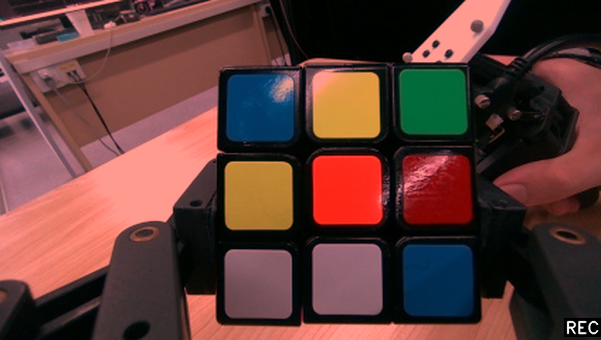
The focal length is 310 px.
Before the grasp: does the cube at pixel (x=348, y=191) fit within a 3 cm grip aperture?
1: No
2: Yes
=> 1: No
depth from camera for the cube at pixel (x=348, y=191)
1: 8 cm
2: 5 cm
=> 1: 8 cm
